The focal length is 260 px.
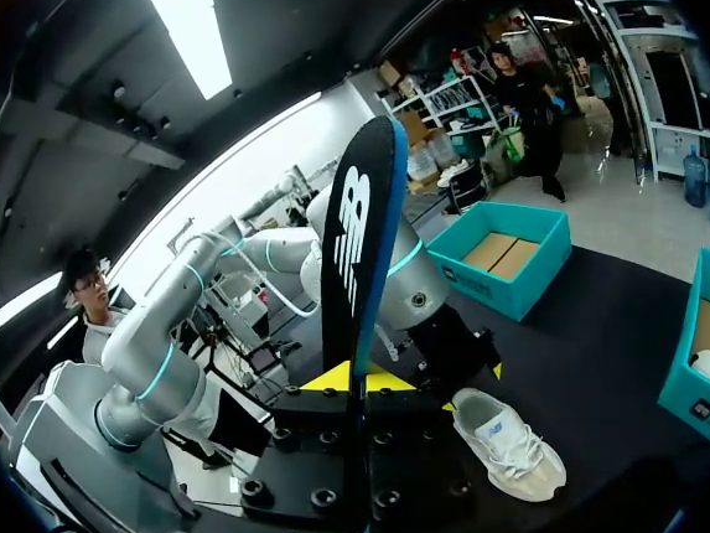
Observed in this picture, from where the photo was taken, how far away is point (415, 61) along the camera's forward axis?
2637 mm

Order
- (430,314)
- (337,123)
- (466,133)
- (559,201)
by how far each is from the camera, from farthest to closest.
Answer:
(337,123)
(466,133)
(559,201)
(430,314)

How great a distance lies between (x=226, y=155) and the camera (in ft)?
12.864

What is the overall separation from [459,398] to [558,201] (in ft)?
8.012

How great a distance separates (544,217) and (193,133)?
5252 mm

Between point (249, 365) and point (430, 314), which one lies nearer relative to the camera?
point (430, 314)

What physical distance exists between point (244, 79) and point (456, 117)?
352.0 cm

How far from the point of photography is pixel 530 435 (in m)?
0.278

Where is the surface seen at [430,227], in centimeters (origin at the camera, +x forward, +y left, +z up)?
(147.2, -44.2, 22.9)

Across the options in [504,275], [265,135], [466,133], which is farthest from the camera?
[265,135]

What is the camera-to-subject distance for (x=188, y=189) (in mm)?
3852

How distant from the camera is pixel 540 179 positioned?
233.0 cm

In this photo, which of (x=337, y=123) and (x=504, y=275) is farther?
(x=337, y=123)

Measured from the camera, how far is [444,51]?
7.335 ft

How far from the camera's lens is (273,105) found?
4016 millimetres

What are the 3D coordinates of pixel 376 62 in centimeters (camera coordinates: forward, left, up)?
(405.8, -40.3, 410.6)

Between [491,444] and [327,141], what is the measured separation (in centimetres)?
497.8

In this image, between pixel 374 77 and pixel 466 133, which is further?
pixel 374 77

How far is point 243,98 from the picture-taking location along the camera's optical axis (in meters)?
3.797

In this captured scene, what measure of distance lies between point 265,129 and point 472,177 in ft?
12.921

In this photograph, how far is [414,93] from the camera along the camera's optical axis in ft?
12.049

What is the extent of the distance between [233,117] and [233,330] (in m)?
3.958

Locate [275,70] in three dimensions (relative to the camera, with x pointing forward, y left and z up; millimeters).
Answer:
(3604, 1467, 3586)
